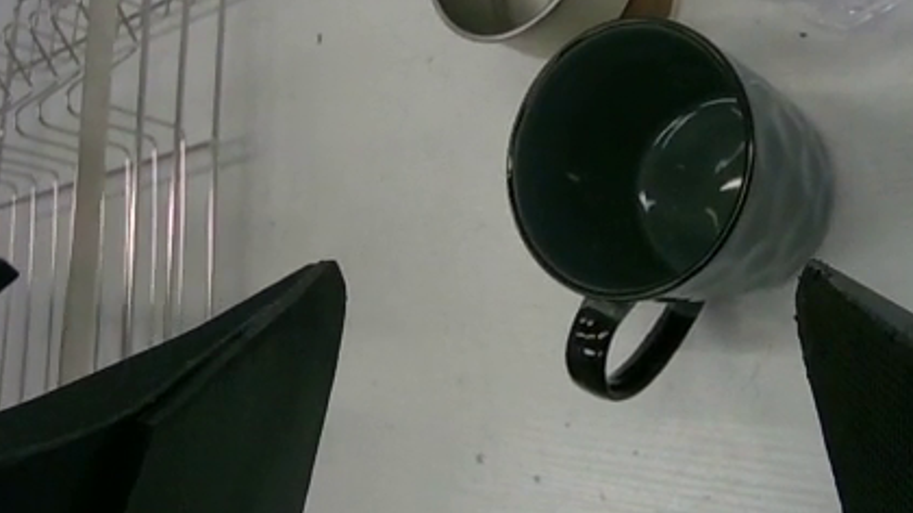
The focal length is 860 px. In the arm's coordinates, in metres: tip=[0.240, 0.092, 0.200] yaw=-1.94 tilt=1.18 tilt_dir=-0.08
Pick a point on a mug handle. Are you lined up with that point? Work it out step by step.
Mug handle: at (601, 316)
Going straight down, the gripper lands at: (874, 289)
Offset right in the image ~ -0.065 m
Offset up in the image ~ -0.010 m
Image right, in the arm's axes = (cos(yaw), sin(yaw)) = (cos(-1.94), sin(-1.94)) = (-0.361, -0.933)
Image up, in the arm's axes = (-sin(yaw), cos(yaw)) = (0.933, -0.361)
Move = offset right * image right + offset up * image up = -0.065 * (-0.361, -0.933) + (-0.010) * (0.933, -0.361) = (0.014, 0.064) m
Goal = tip + move = (0.240, 0.092) + (0.014, 0.064) = (0.254, 0.156) m
Length of the move = sqrt(0.014**2 + 0.064**2) = 0.066 m
Lined up (within 0.02 m)? 0.066 >= 0.02, so no
